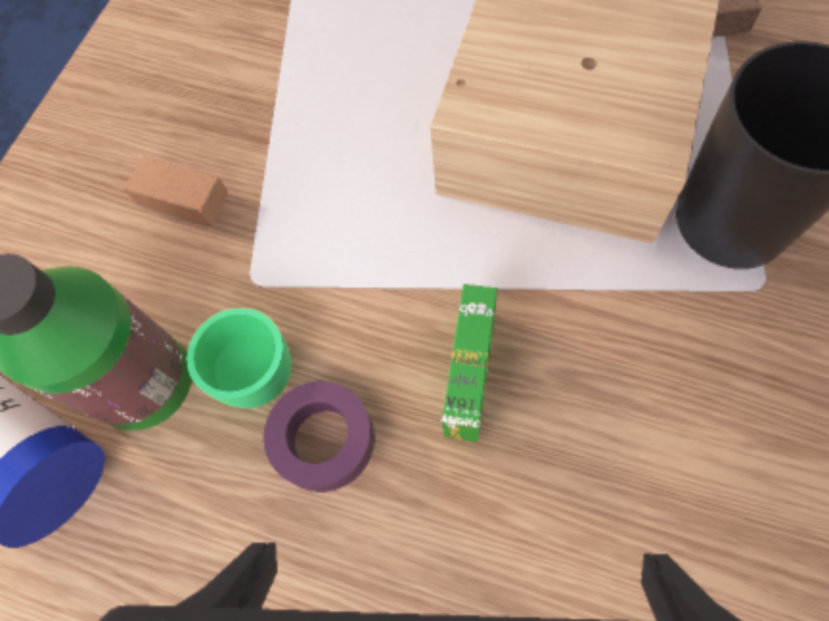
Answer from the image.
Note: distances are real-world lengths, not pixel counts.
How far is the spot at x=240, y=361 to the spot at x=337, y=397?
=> 2.6 inches
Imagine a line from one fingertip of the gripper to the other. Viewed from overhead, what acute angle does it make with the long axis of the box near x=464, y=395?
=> 83 degrees
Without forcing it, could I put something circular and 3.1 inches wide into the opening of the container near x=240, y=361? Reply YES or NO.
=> NO
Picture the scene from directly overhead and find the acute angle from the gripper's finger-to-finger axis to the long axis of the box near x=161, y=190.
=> 17 degrees
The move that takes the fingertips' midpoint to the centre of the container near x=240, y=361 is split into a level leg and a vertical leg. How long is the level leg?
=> 6.3 inches
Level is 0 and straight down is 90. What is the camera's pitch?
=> 66 degrees
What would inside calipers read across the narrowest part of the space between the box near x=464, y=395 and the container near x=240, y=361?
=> 3.5 inches
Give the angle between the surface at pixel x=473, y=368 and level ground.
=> 1 degree
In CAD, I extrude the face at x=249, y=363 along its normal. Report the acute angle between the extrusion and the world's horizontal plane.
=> 90 degrees
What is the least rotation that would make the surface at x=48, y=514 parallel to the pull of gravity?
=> 0 degrees
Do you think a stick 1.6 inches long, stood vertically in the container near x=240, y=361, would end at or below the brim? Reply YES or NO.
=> NO
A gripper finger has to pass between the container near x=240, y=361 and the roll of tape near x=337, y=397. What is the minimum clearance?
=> 0.3 inches
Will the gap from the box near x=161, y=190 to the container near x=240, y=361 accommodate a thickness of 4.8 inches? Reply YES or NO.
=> NO
